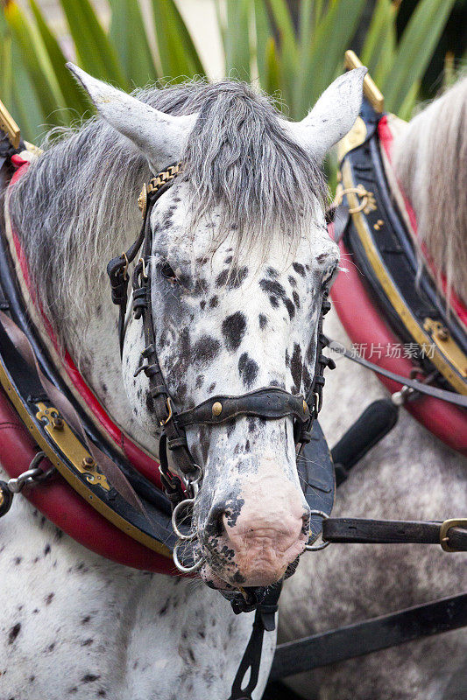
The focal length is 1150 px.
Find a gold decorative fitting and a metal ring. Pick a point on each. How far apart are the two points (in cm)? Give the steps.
Gold decorative fitting: at (70, 445), depth ≈ 155.9 cm
Metal ring: at (323, 543), depth ≈ 161.7 cm
Difference across the image ≈ 37.6 cm
Depth difference = 161.7 - 155.9 = 5.8 cm
Distance = √(difference across the image² + depth difference²) = √(37.6² + 5.8²) = 38.0 cm
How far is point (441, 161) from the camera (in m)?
2.03
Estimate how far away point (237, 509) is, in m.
1.31
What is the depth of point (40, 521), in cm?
158.0
